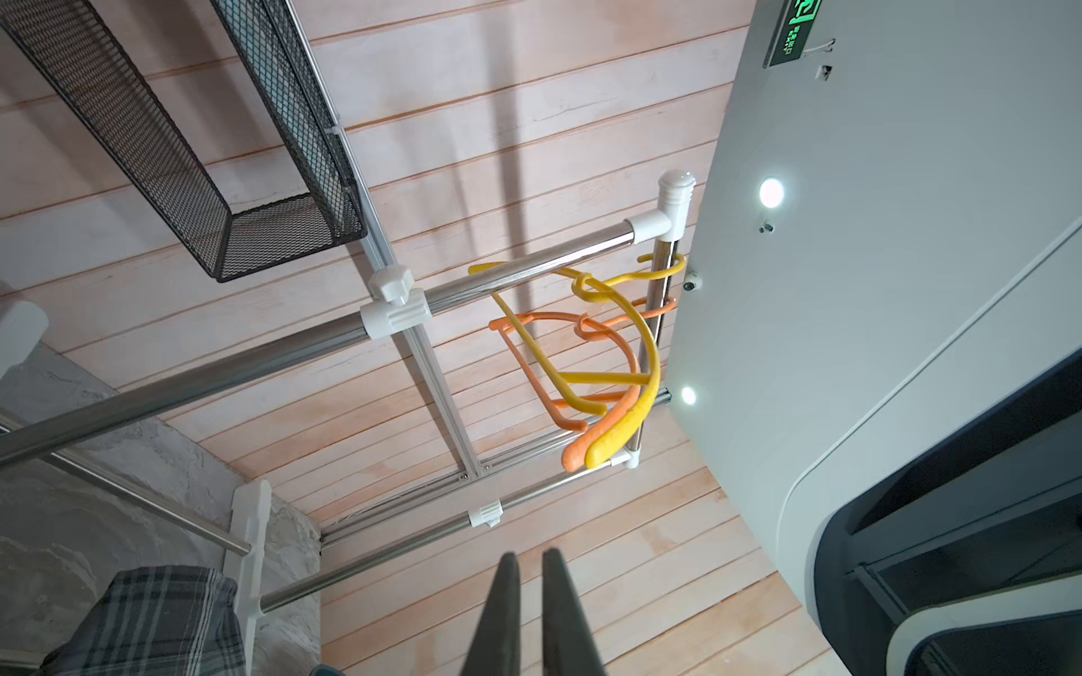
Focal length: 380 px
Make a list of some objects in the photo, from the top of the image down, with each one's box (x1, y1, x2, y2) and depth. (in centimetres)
metal clothes rack: [0, 3, 642, 656], 30.8 cm
plaid cloth: [37, 566, 245, 676], 24.5 cm

